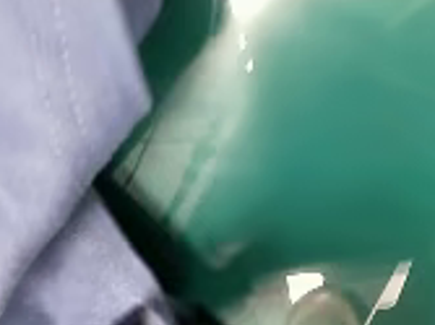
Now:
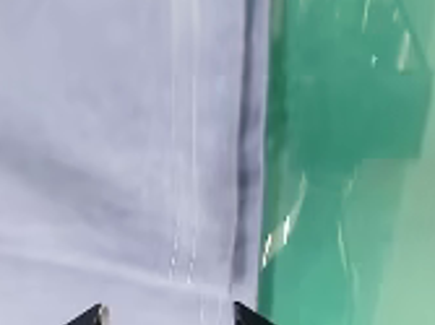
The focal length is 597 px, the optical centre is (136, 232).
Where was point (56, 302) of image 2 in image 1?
out of view
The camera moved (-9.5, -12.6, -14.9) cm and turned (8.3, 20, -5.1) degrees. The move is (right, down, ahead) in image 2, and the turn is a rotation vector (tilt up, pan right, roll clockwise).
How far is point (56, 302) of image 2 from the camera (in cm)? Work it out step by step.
Same point in image 1: out of view, so can't triangulate
Depth: about 24.4 cm
